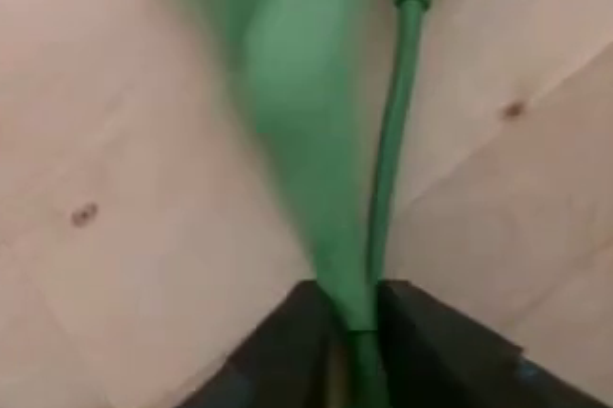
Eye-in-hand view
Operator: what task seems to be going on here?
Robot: the gripper seems to be grasping or holding a long green object.
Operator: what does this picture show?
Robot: it shows a long green object between two dark gripper fingers, over a pale surface with some brown spots.
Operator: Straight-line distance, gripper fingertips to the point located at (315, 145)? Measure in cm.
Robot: ~3.3 centimeters
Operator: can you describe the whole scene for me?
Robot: a blurry green object with a wide, flat part and a thin, stem-like part runs down the picture, with the two parts coming together near the bottom. dark gripper fingers are on either side of it at the bottom edge. behind it is a pale, pinkish-beige surface with a few dark brown spots and faint lines, maybe wood with knots.
